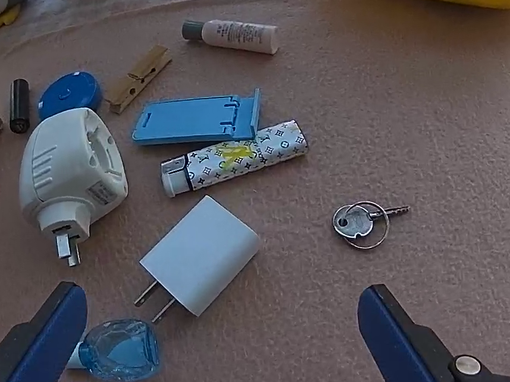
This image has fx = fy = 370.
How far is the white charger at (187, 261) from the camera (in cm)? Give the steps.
Actual size: about 3.6 cm
Endpoints: (163, 238), (219, 292)
Size in the image = sqrt((219 - 163)^2 + (292 - 238)^2) = 78 px
Depth = focal length * actual size / size in the image = 370 * 3.6 / 78 = 17.1 cm
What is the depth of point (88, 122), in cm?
19.5
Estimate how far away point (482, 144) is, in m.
0.188
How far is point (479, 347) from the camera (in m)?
0.137
